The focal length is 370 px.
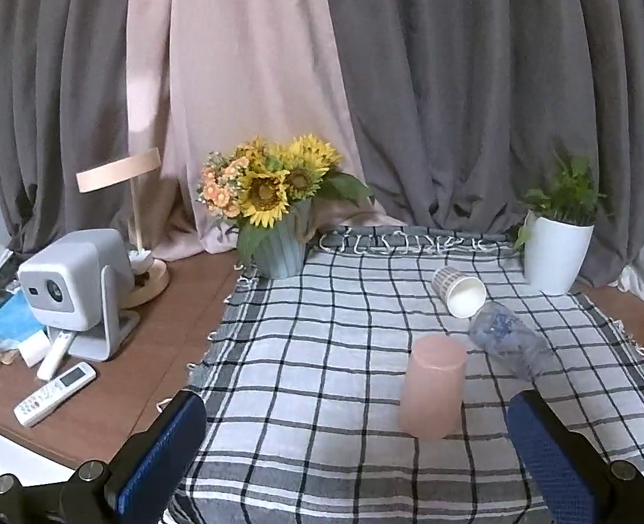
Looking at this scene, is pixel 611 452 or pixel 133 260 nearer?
pixel 611 452

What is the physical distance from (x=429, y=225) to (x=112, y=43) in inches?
34.22

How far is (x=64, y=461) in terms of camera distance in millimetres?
336

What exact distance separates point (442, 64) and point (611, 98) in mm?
345

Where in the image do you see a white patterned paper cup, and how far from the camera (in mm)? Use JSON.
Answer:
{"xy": [458, 292], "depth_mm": 555}

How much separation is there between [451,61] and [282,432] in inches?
27.84

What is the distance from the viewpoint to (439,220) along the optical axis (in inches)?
31.00

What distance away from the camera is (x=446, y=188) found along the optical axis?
746 millimetres

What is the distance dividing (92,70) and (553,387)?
1.09 meters

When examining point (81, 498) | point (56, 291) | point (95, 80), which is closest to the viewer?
point (81, 498)

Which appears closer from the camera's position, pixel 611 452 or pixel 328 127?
pixel 611 452

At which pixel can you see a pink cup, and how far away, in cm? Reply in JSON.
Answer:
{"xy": [433, 389], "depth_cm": 33.4}

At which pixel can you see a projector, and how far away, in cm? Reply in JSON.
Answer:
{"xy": [72, 290], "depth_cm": 43.7}

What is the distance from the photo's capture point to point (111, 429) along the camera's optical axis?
1.271 feet

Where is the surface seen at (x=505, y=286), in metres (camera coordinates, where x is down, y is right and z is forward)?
(0.043, 0.356, 0.647)

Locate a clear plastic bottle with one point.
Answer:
(510, 341)

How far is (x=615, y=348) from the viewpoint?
0.44 m

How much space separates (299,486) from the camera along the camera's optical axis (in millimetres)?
319

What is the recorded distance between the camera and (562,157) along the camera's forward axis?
0.61 m

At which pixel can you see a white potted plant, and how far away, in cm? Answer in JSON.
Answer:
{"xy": [558, 249], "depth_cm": 56.8}

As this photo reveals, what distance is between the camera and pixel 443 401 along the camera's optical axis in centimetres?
33.8

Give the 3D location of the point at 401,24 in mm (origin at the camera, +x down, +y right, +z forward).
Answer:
(-464, 141, 590)

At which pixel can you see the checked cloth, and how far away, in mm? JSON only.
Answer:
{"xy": [302, 422], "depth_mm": 400}
